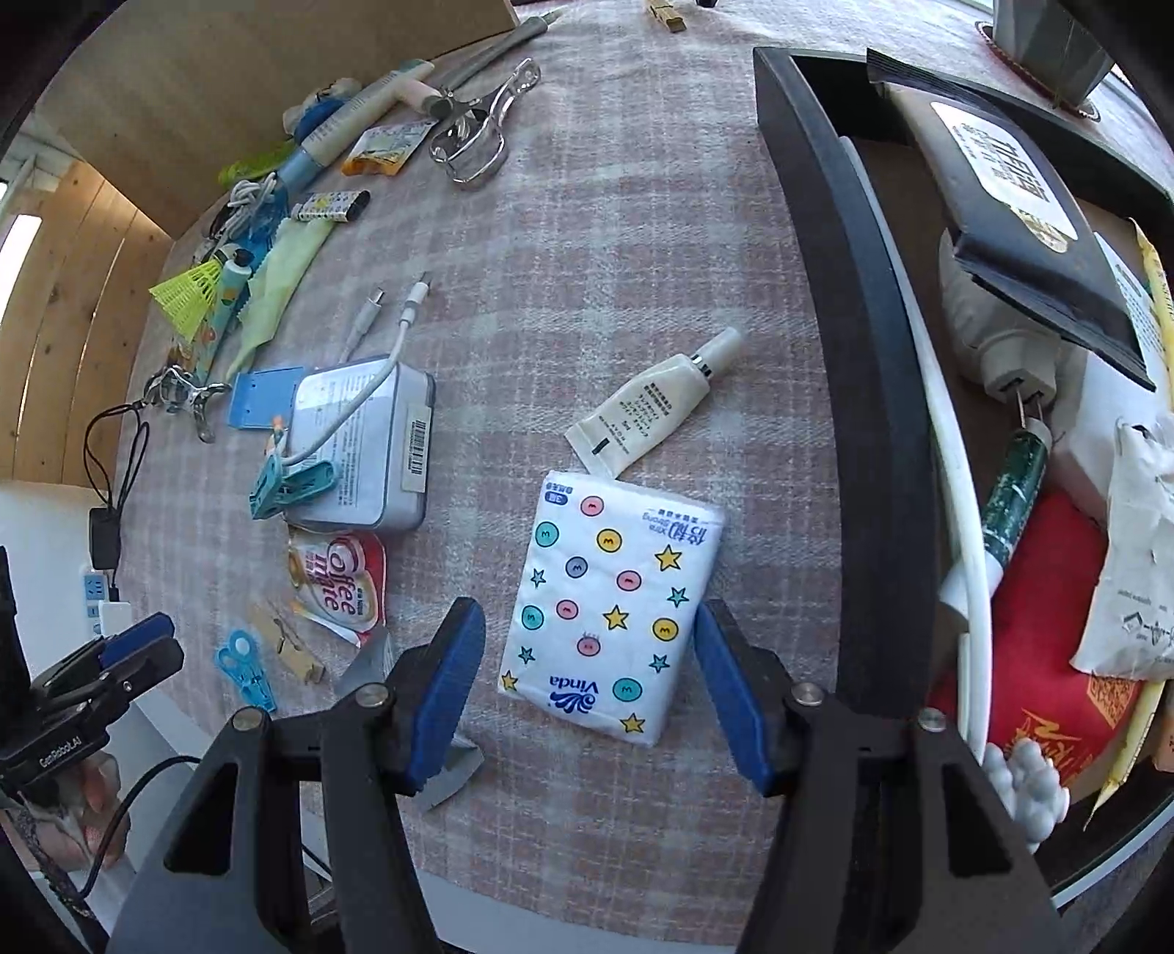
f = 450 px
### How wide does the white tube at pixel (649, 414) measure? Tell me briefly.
Around 21 mm across.

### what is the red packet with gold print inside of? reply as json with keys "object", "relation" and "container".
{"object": "red packet with gold print", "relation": "in", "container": "black tray"}

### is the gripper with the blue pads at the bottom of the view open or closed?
it's open

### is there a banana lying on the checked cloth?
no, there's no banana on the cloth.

